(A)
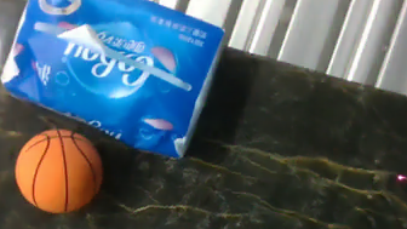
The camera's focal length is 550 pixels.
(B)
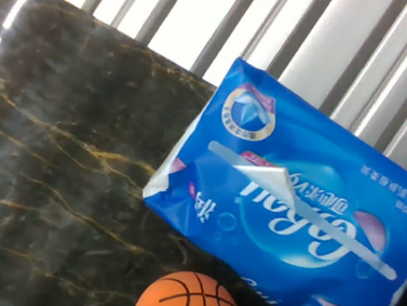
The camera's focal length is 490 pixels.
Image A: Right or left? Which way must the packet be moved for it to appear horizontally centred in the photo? right
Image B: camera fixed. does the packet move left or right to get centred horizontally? left
